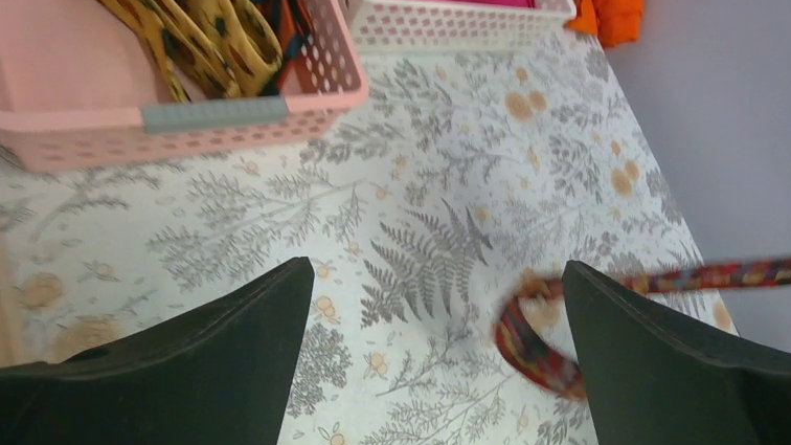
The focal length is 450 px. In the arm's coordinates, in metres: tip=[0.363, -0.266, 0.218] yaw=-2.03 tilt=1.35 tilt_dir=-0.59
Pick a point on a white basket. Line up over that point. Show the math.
White basket: pixel (396, 23)
Where the gripper would land: (280, 347)
Gap right in the image ≈ 0.042 m
Gap up in the image ≈ 0.278 m
Image right, in the arm's axes = (cos(yaw), sin(yaw)) = (cos(-2.03), sin(-2.03)) = (-0.443, -0.896)
Image up, in the arm's axes = (-sin(yaw), cos(yaw)) = (0.896, -0.443)
Move = gap right · image right + gap up · image up = 0.042 · (-0.443, -0.896) + 0.278 · (0.896, -0.443) = (0.230, -0.161) m
Goal = tip + move = (0.363, -0.266) + (0.230, -0.161) = (0.593, -0.427) m
Length of the move = √(0.230² + (-0.161)²) = 0.281 m
Already lined up (within 0.02 m)? 0.281 ≥ 0.02, so no
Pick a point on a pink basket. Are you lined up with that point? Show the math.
Pink basket: pixel (90, 116)
Where the gripper would land: (280, 347)
Gap right in the image ≈ -0.128 m
Gap up in the image ≈ 0.090 m
Image right, in the arm's axes = (cos(yaw), sin(yaw)) = (cos(-2.03), sin(-2.03)) = (-0.443, -0.896)
Image up, in the arm's axes = (-sin(yaw), cos(yaw)) = (0.896, -0.443)
Move = gap right · image right + gap up · image up = -0.128 · (-0.443, -0.896) + 0.090 · (0.896, -0.443) = (0.137, 0.075) m
Goal = tip + move = (0.363, -0.266) + (0.137, 0.075) = (0.500, -0.191) m
Length of the move = √(0.137² + 0.075²) = 0.156 m
Lined up (within 0.02 m)? 0.156 ≥ 0.02, so no
